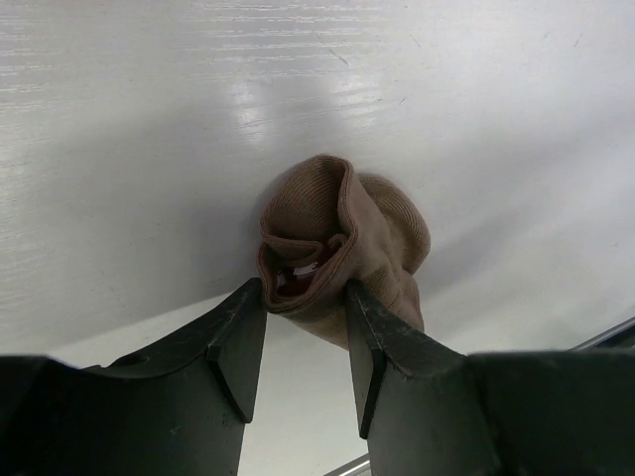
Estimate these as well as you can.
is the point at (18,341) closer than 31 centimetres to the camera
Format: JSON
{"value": true}

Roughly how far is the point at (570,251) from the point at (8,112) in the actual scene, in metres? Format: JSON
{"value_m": 0.308}

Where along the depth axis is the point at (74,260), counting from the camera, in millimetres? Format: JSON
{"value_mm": 119}

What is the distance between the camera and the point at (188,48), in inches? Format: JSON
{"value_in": 4.0}

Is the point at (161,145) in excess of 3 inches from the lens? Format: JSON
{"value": true}

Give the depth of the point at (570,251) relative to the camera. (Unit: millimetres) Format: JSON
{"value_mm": 269}

